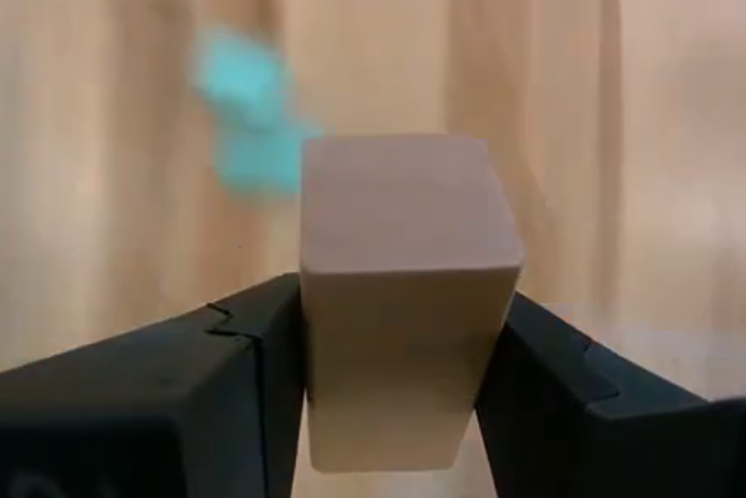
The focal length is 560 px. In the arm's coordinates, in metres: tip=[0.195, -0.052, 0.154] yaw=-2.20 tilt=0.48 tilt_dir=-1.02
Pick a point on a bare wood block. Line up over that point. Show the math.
Bare wood block: at (408, 278)
Going straight down, the gripper lands at: (380, 302)
Gap right in the picture ~ -0.006 m, after correcting for the viewing angle (in raw pixels, the point is right of the landing spot)
Gap up in the picture ~ 0.007 m
Picture right, in the arm's axes = (cos(yaw), sin(yaw)) = (cos(-2.20), sin(-2.20)) = (-0.589, -0.808)
Picture up, in the arm's axes = (-sin(yaw), cos(yaw)) = (0.808, -0.589)
Move = gap right * picture right + gap up * picture up = -0.006 * (-0.589, -0.808) + 0.007 * (0.808, -0.589) = (0.009, 0.001) m
Target = tip + move = (0.195, -0.052) + (0.009, 0.001) = (0.204, -0.051) m
Distance to move = sqrt(0.009**2 + 0.001**2) = 0.009 m
Lined up already (within 0.02 m)? 0.009 < 0.02, so yes
